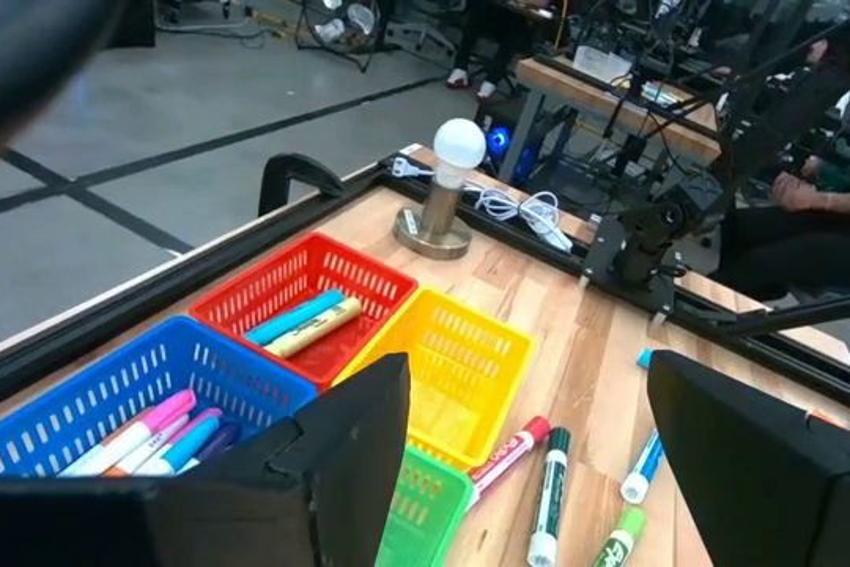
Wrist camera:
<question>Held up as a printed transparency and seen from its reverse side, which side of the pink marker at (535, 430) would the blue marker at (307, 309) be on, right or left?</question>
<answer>right</answer>
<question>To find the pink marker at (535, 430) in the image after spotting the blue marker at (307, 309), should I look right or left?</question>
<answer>right</answer>
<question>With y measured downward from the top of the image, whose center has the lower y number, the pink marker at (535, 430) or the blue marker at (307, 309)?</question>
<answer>the blue marker</answer>
